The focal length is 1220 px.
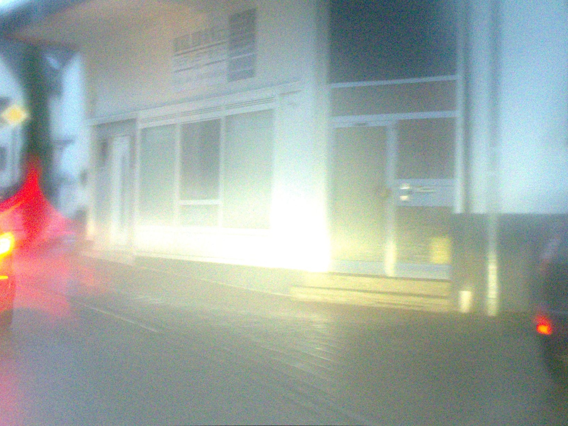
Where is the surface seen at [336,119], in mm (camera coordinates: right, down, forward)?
(681, -1211, 15777)

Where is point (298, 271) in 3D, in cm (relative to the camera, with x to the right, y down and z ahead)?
(19, 78, 1629)

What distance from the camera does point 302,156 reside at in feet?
53.3

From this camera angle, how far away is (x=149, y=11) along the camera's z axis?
19155 millimetres

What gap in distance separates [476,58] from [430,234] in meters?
2.40

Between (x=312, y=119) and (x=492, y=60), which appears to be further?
(x=312, y=119)

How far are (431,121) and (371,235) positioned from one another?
1852mm

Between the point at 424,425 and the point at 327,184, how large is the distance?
8.01 metres

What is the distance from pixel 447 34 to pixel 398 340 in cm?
455

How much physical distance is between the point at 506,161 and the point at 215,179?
263 inches

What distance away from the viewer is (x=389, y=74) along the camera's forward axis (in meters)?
15.3

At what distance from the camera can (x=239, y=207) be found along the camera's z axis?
711 inches

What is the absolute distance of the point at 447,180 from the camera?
48.5ft

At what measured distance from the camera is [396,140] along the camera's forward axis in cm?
1568

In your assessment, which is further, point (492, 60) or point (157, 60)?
point (157, 60)

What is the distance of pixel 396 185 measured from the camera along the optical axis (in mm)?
15232

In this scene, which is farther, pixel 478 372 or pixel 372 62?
pixel 372 62

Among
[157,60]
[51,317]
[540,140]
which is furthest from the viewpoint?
[157,60]

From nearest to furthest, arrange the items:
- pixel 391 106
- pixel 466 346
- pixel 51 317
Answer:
pixel 466 346
pixel 51 317
pixel 391 106

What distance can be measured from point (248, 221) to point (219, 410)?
8971mm

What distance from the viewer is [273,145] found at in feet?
54.3

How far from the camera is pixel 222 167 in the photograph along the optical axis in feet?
60.7

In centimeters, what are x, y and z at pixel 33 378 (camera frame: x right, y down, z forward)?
(-199, 131, 964)
